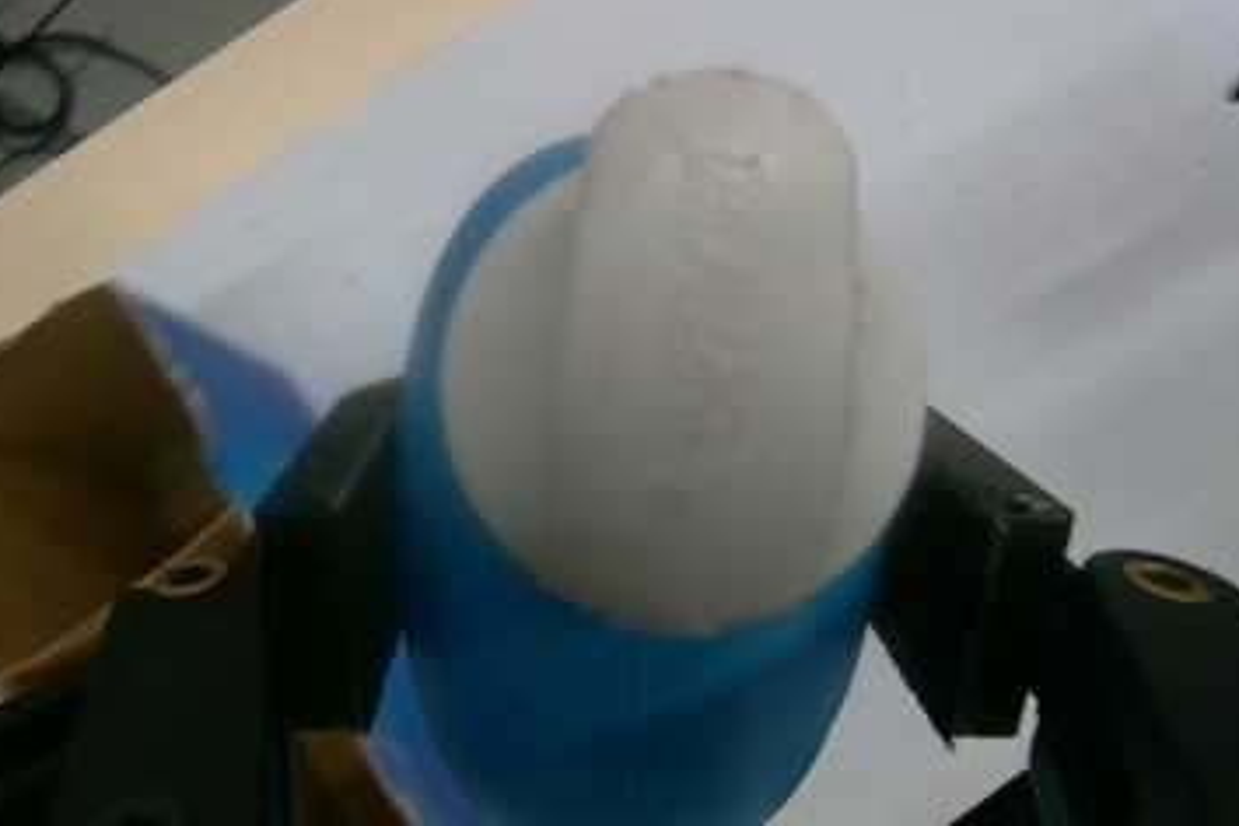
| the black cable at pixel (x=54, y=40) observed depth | 47.8 inches |
